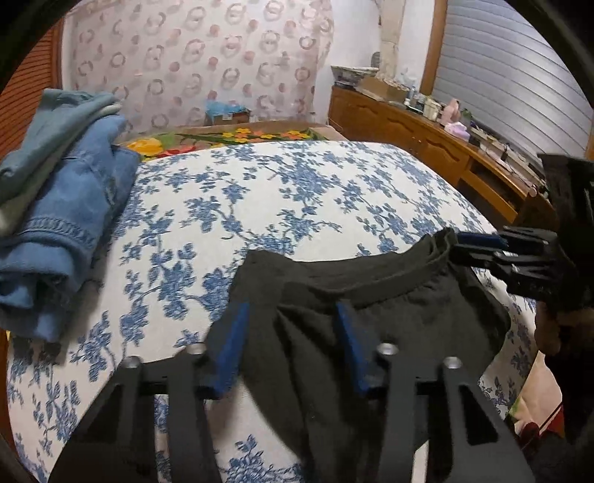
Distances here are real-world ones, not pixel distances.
| direct distance point [337, 113]–point [277, 373] | 2295 millimeters |
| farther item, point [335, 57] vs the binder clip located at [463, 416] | Not in this picture |
| pixel of the blue-flowered bedspread | [260, 193] |
